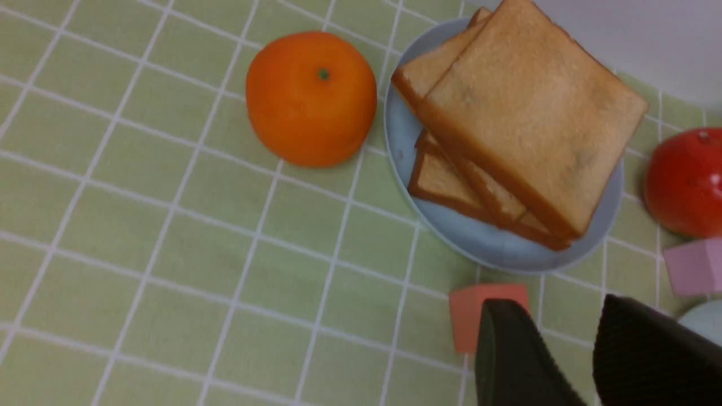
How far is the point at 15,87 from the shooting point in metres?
0.29

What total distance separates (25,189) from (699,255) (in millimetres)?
433

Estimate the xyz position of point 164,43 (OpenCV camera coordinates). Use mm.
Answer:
(-125, -105, 323)

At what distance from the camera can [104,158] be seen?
28.9 cm

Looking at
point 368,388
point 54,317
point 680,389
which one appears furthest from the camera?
point 368,388

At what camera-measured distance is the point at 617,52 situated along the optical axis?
16.79 inches

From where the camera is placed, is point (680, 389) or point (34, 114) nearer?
point (680, 389)

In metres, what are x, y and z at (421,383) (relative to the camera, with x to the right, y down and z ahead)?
(0.035, 0.105, 0.307)

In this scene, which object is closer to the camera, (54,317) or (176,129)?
(54,317)

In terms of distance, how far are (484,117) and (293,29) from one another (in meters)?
0.15

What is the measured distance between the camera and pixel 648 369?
96mm

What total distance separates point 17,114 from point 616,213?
1.265 ft

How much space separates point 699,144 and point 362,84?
0.24m

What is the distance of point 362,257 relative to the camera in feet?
1.05

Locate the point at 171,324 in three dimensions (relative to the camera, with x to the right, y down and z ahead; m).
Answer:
(-0.103, 0.062, 0.274)

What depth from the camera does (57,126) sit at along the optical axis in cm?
28.7

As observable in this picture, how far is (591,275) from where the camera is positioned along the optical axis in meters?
0.37

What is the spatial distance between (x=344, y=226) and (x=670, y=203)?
9.11 inches

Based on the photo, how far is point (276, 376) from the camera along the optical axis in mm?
283

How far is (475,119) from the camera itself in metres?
0.29

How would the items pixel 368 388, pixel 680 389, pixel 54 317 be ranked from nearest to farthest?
pixel 680 389, pixel 54 317, pixel 368 388

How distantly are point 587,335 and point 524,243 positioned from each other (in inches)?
3.00

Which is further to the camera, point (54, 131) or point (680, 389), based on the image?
point (54, 131)
